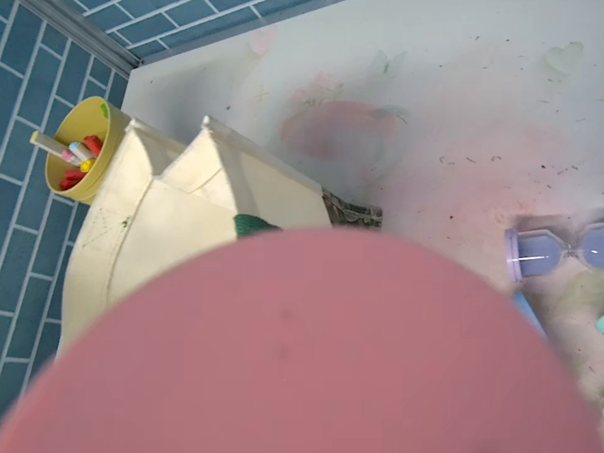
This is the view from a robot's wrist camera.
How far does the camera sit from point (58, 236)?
Roughly 30.1 inches
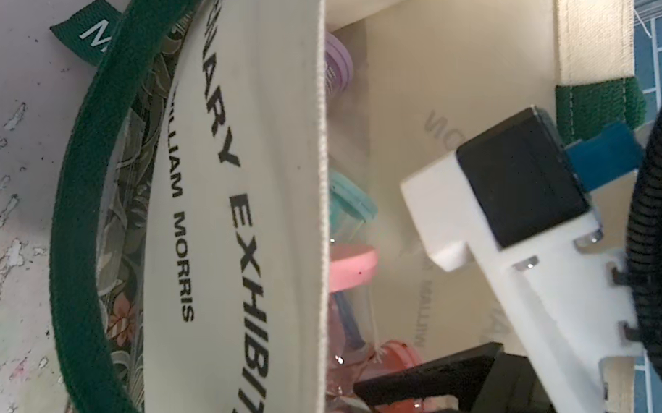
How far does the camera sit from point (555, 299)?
Roughly 5.1 inches
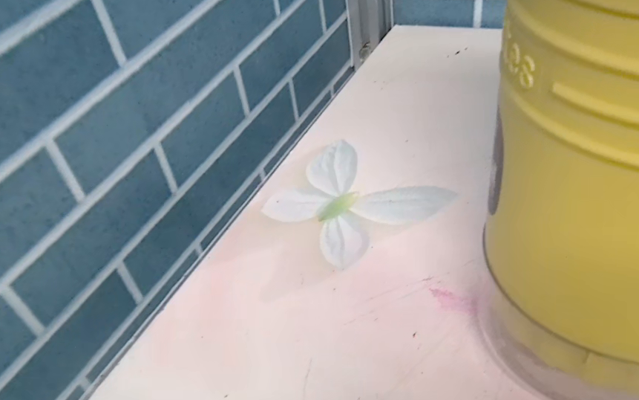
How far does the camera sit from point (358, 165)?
Roughly 13.1 inches
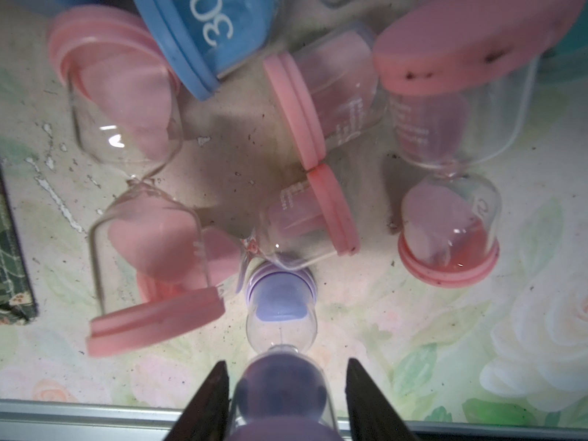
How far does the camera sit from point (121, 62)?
Roughly 3.3 inches
